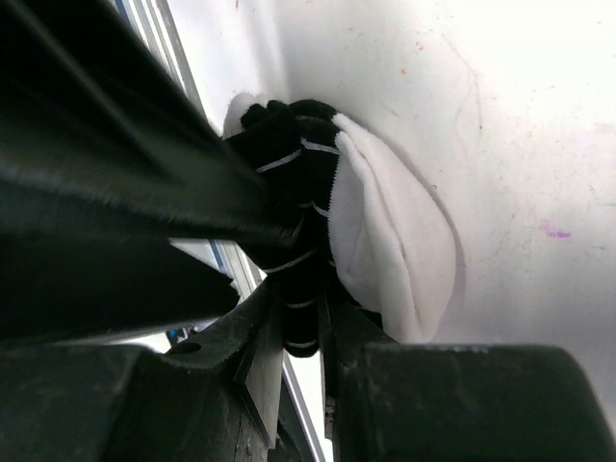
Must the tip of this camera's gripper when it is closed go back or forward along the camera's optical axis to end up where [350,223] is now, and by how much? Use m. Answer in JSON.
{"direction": "back", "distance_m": 0.047}

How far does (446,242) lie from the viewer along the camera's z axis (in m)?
0.09

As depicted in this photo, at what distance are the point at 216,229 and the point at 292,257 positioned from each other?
0.135ft

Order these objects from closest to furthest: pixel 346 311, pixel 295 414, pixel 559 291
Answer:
pixel 559 291 → pixel 346 311 → pixel 295 414

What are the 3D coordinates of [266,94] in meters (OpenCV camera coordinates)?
(-0.019, -0.052, 0.145)

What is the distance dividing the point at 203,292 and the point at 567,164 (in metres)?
0.10

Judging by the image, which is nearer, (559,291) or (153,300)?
(559,291)

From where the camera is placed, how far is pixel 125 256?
11.2cm

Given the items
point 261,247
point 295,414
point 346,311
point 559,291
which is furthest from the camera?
point 295,414

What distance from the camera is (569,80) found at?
0.06 m

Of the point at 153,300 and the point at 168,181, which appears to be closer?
the point at 168,181

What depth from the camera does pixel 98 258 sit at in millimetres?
106

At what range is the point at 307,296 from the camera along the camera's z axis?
0.13 meters

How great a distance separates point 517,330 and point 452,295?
0.02 m

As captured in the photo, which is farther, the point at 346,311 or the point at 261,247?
the point at 261,247

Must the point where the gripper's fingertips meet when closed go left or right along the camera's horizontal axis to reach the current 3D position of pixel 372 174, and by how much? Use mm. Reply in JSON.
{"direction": "right", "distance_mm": 19}

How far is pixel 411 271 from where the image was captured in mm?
92

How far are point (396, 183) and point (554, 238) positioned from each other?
3.5 centimetres

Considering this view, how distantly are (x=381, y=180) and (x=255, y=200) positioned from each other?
0.104 ft

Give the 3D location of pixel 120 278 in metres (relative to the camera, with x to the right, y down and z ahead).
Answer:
(-0.055, 0.014, 0.107)

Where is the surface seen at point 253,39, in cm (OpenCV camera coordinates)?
(-2.3, -6.9, 13.7)

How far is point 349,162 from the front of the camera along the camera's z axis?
0.10 metres

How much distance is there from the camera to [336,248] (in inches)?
4.20

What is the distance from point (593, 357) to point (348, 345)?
0.167 ft

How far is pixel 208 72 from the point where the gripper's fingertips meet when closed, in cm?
11.2

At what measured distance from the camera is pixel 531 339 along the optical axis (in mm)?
89

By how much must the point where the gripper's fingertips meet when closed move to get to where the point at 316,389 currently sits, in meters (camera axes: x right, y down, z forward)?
(0.006, 0.091, 0.108)
